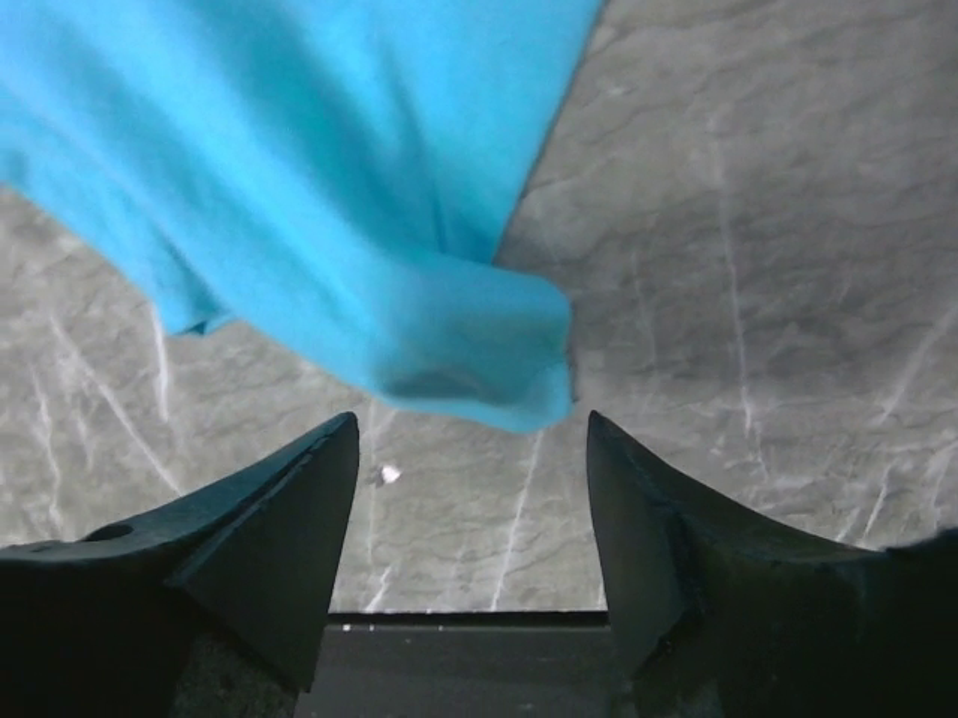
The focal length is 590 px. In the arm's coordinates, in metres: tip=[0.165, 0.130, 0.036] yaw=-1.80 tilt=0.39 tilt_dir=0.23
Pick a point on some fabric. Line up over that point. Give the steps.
Fabric: pixel (301, 168)
Spot straight below the gripper: (481, 397)
Error right in the image ≈ -0.040 m
Error up in the image ≈ 0.061 m
Image right, in the arm's axes = (cos(yaw), sin(yaw)) = (cos(-1.80), sin(-1.80)) = (-0.227, -0.974)
Image up, in the arm's axes = (-sin(yaw), cos(yaw)) = (0.974, -0.227)
Move = error right * image right + error up * image up = -0.040 * (-0.227, -0.974) + 0.061 * (0.974, -0.227) = (0.068, 0.025) m
New position = tip + move = (0.165, 0.130) + (0.068, 0.025) = (0.233, 0.155) m
Length of the move = sqrt(0.068^2 + 0.025^2) = 0.072 m
Lined up to begin with (within 0.02 m)? 0.072 >= 0.02, so no
